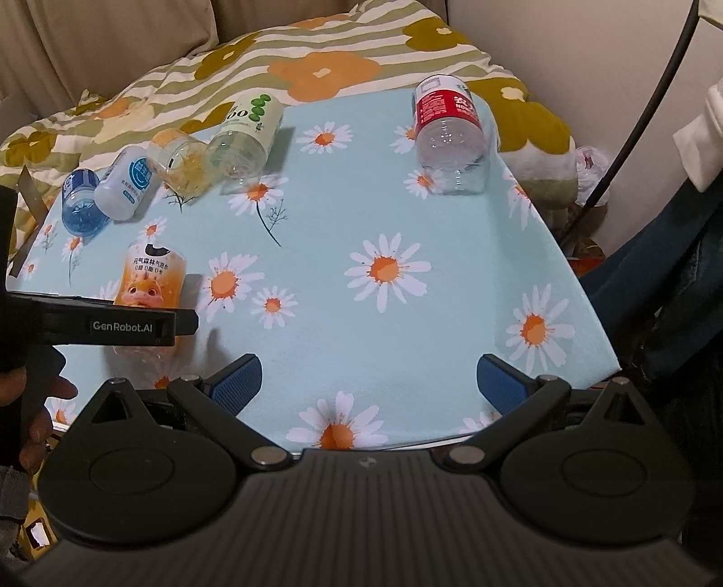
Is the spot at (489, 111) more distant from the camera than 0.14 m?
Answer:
yes
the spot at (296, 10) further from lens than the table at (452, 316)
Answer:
yes
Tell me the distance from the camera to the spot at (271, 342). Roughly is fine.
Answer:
0.24 m
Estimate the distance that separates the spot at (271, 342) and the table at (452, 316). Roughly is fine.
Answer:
0.13 m
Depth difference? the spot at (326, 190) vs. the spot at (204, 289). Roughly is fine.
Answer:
0.04 m
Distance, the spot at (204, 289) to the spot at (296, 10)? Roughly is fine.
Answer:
1.43 m
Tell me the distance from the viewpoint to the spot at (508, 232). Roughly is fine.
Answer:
0.23 m
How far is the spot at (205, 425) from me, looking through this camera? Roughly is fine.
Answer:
0.06 m
